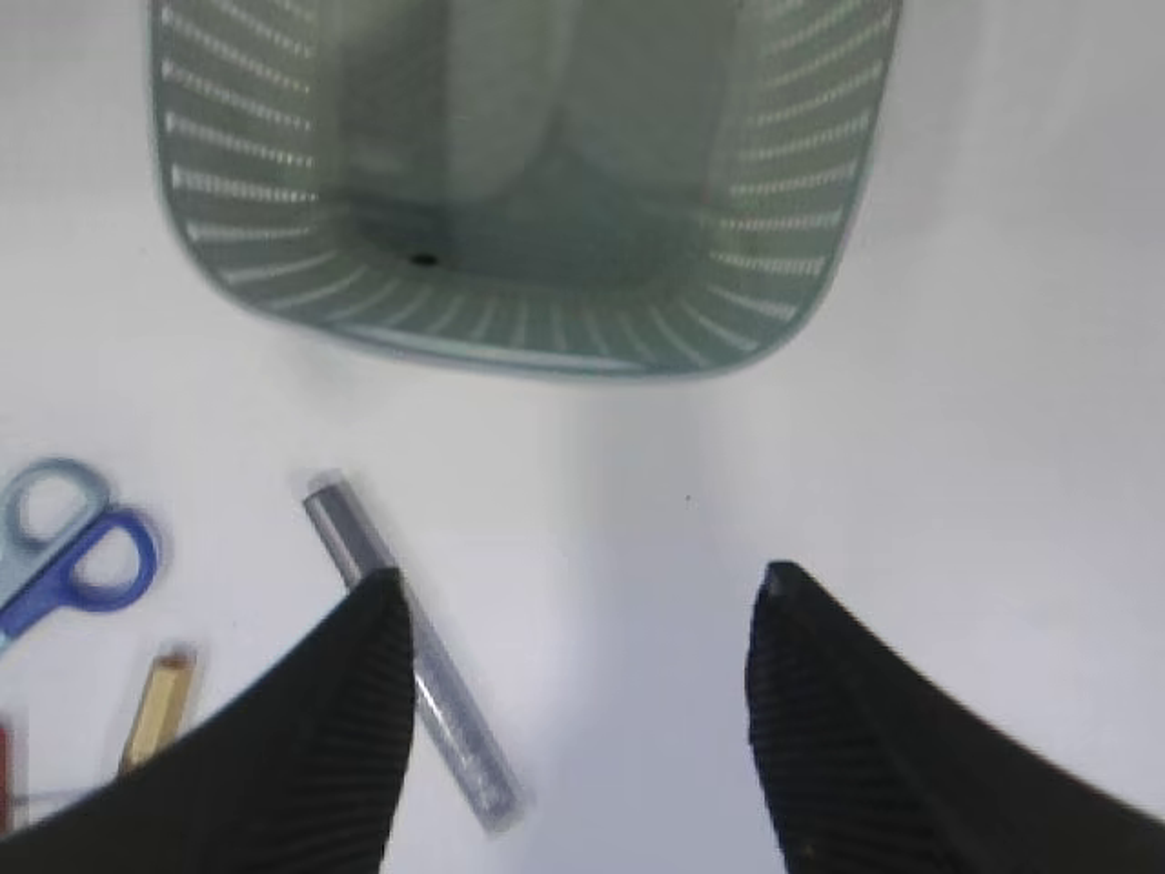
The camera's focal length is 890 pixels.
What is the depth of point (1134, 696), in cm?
30.8
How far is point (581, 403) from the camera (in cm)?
28.9
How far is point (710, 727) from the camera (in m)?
0.304
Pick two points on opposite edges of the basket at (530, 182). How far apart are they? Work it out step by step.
True span ≈ 15.3 cm
Opposite edges: (162, 189), (861, 189)
Span in the image = 861 - 162 = 699 px
